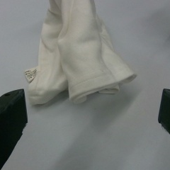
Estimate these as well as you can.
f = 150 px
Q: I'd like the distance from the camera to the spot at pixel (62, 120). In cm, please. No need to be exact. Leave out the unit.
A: 17
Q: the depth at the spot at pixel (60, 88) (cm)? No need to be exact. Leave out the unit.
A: 17
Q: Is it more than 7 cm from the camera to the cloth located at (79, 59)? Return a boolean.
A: True
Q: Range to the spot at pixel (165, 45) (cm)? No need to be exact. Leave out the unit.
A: 26
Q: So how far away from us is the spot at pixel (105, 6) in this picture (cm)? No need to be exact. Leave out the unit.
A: 34
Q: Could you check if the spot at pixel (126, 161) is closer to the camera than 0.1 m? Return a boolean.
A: False
